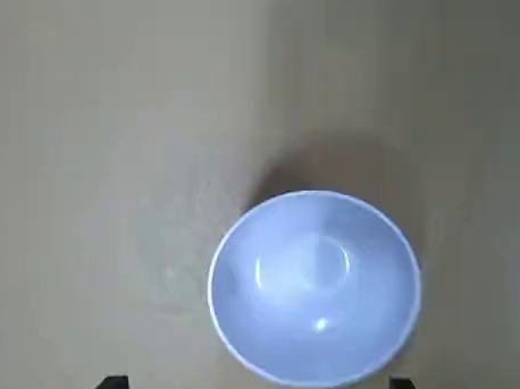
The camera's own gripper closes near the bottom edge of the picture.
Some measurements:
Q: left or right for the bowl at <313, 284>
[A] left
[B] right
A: B
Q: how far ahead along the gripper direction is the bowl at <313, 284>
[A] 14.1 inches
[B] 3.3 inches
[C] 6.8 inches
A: C
